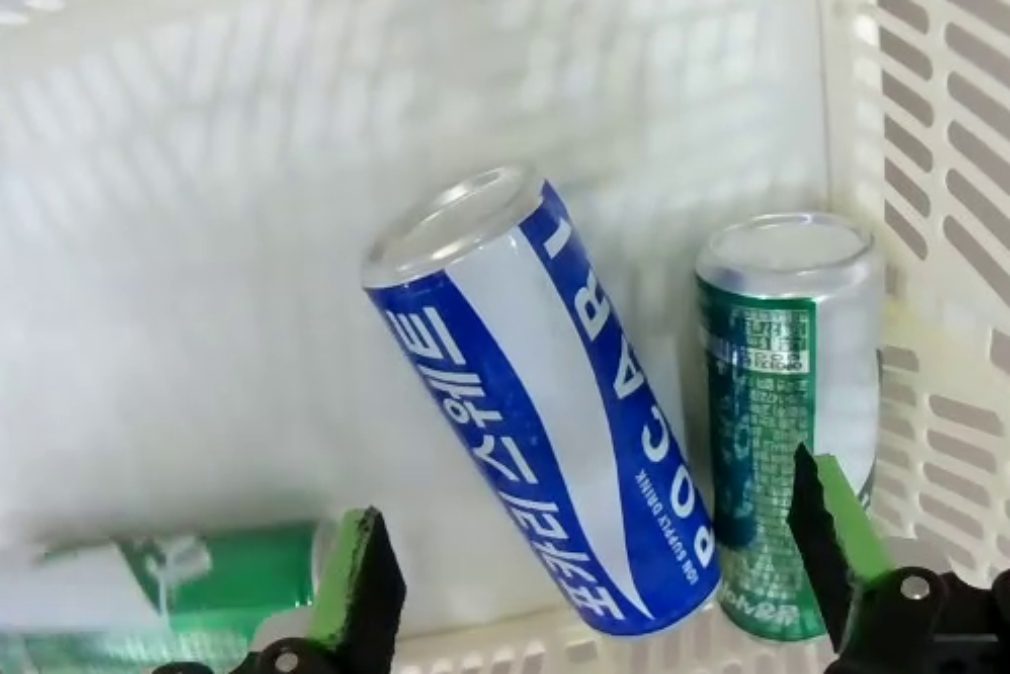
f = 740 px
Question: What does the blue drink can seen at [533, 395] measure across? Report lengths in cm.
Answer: About 4.7 cm across.

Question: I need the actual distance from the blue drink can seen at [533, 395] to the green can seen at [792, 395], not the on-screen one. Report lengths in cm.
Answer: Roughly 6.8 cm in a straight line.

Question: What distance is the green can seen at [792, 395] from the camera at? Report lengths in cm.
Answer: 18.3 cm or so.

